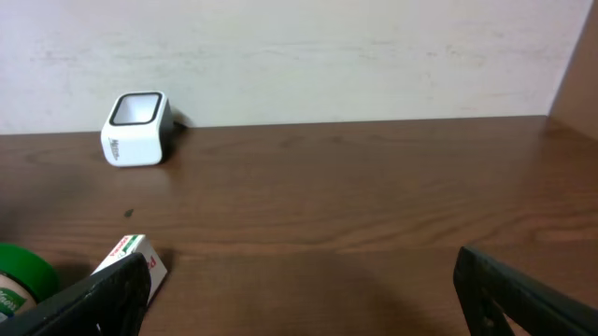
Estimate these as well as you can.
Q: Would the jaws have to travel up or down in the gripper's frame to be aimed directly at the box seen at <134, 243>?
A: down
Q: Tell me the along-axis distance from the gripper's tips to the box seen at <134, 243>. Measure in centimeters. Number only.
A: 14.0
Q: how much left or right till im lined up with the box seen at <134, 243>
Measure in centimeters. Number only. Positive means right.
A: -14.3
